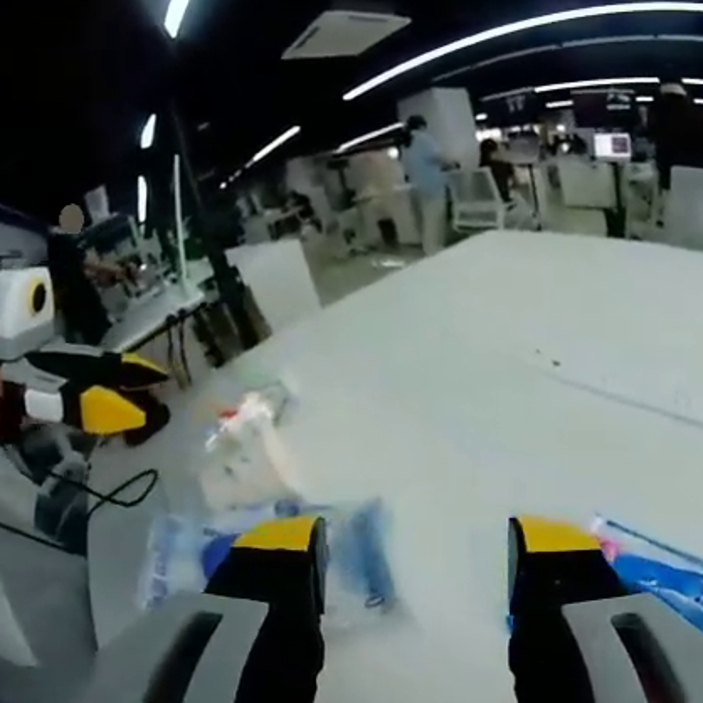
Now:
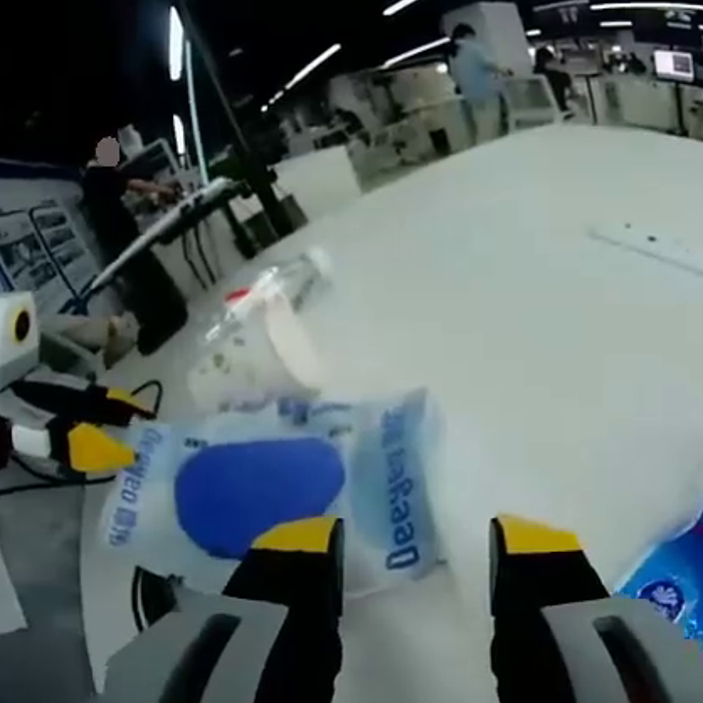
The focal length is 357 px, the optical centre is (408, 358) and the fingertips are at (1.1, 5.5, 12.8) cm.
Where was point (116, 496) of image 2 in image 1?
[150, 570]
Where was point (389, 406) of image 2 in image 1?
[355, 507]
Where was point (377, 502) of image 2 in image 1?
[354, 569]
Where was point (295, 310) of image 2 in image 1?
[275, 427]
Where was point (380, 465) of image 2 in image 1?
[354, 547]
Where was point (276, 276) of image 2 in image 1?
[258, 400]
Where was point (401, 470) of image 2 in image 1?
[368, 549]
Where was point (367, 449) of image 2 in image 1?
[343, 537]
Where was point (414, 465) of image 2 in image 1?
[377, 546]
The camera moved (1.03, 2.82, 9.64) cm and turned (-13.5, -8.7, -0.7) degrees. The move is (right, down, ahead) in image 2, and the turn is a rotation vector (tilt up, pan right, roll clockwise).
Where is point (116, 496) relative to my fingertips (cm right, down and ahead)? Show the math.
In image 1: (150, 570)
Lens distortion: noticeable, but triangulation still works here
Without the rotation = (150, 570) rotated by (13.5, 8.7, 0.7) degrees = (242, 454)
Parallax in x = 242 − 116 = 126 px
Pixels from centre = 242 − 408 = -166 px
Depth = (focal length × move right − pixels from centre × move ahead) / parallax = (357 × 1.03 − (-166) × 9.64) / 126 = (367.71 − (-1600.24)) / 126 = 1967.95 / 126 = 15.6 cm
Right of the camera ≈ -18.5 cm
Down from the camera ≈ 8.8 cm
From the fingertips = (right, down, depth) − fingertips = (-18.5, 8.8, 15.6) − (1.1, 5.5, 12.8) = (-19.6, 3.3, 2.8) cm
Between the fingers? no
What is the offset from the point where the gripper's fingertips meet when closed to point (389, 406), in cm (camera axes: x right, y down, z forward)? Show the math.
In image 1: (355, 507)
Lens distortion: too large to triangulate
Depth ≈ 19.7 cm
Right of the camera = (x − centre x) × depth / focal length = (389 − 408) × 19.7 / 357 = -1.0 cm
Down from the camera = (y − centre y) × depth / focal length = (406 − 358) × 19.7 / 357 = 2.6 cm
From the fingertips = (right, down, depth) − fingertips = (-1.0, 2.6, 19.7) − (1.1, 5.5, 12.8) = (-2.1, -2.9, 6.9) cm
Between the fingers? no
